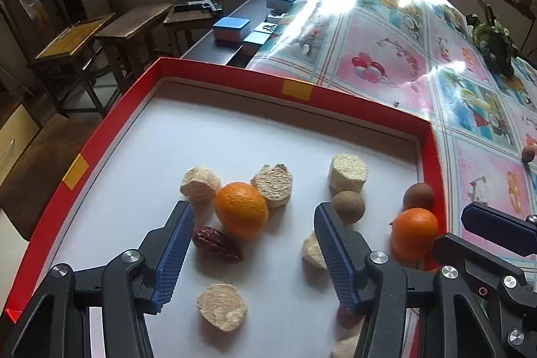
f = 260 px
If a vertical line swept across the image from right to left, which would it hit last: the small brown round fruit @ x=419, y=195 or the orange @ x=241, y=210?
the orange
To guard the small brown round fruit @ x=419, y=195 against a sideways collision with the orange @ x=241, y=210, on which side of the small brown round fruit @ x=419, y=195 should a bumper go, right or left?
left
